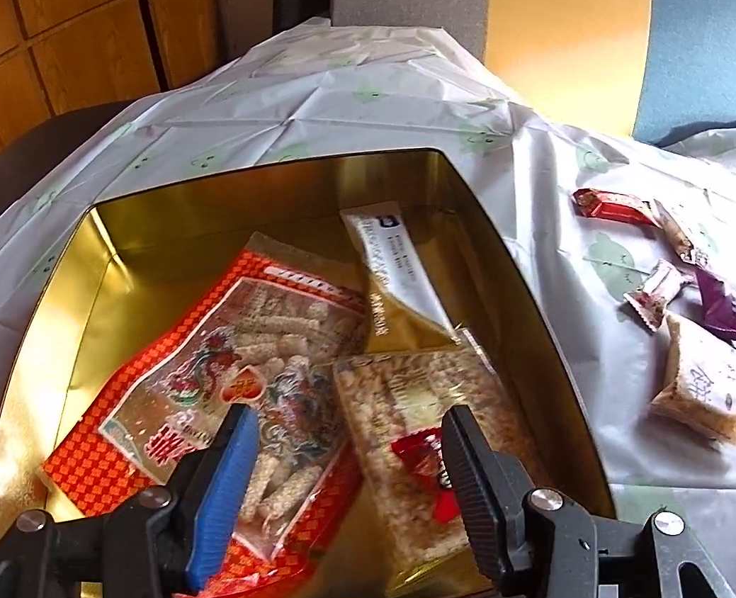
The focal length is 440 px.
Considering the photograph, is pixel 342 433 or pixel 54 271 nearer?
pixel 342 433

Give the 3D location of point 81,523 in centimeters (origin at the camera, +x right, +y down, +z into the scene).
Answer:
(-5.8, 4.6, 6.6)

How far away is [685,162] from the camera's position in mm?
401

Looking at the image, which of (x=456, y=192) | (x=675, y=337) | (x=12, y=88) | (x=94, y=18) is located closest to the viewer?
(x=675, y=337)

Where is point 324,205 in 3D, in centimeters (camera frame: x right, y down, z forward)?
(-3.3, -7.0, 32.2)

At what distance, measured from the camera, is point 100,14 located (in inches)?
28.59

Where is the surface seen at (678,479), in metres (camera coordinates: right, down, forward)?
(0.169, 0.096, 0.176)

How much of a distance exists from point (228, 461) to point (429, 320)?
135 mm

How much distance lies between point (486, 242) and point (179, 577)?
9.05 inches

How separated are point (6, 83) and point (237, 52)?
0.870m

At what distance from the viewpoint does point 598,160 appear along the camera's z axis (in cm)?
38.3

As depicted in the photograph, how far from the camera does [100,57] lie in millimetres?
782

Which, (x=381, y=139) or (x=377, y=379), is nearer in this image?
(x=377, y=379)

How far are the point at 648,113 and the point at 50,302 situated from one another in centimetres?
111.2

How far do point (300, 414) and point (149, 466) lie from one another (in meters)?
0.082

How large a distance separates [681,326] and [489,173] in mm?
203

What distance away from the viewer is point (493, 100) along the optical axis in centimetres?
50.3

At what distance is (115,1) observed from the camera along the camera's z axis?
75.2 centimetres

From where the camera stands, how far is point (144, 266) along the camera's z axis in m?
0.304

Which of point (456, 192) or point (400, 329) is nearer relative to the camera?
point (400, 329)

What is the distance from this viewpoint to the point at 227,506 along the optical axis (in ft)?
0.278

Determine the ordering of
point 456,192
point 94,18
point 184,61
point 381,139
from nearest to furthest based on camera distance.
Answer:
point 456,192 → point 381,139 → point 94,18 → point 184,61

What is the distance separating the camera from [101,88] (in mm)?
819
